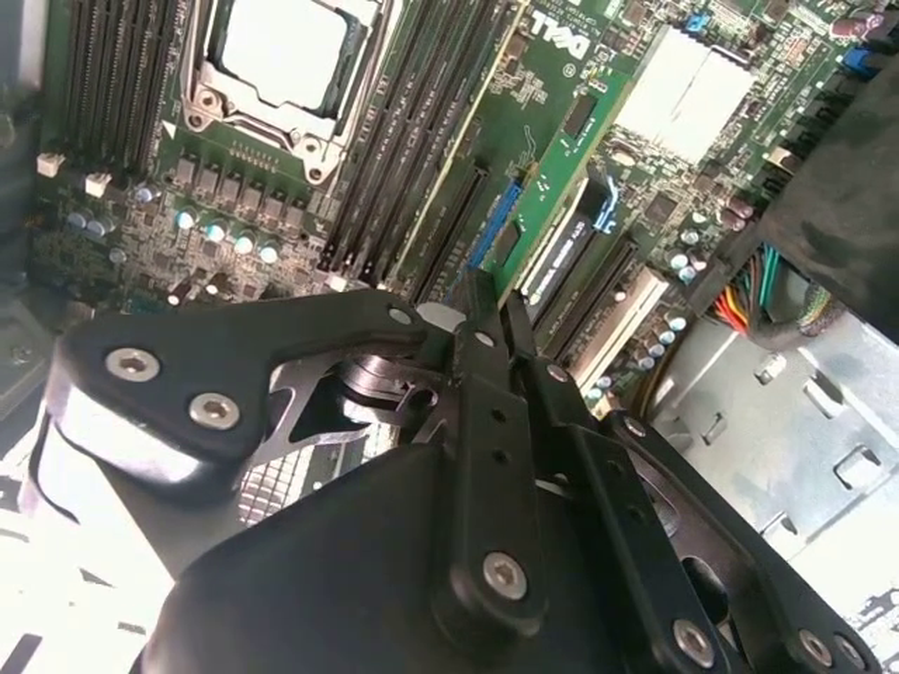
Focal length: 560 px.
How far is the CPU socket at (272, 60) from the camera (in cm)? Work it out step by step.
Real span ~ 7.6 cm
Edge pixels: (189, 30), (368, 96)
Span in the image = sqrt((368 - 189)**2 + (96 - 30)**2) = 191 px
Depth = focal length * real span / span in the image = 560 * 7.6 / 191 = 22.3 cm
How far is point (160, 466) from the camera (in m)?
0.07
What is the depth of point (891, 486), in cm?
17.9
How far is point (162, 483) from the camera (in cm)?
7.1
